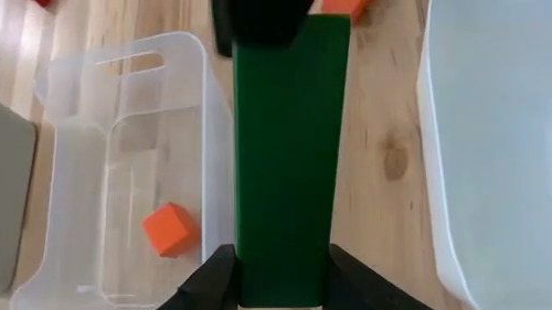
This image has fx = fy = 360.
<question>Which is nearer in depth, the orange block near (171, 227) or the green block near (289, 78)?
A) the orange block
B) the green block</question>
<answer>B</answer>
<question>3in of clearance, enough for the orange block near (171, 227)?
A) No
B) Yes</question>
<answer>B</answer>
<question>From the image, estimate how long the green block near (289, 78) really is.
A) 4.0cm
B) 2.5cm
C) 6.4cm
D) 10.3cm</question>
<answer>C</answer>
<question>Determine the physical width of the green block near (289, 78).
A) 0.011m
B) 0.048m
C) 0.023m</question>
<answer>C</answer>
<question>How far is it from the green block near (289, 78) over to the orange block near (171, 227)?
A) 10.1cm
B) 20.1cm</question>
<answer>B</answer>
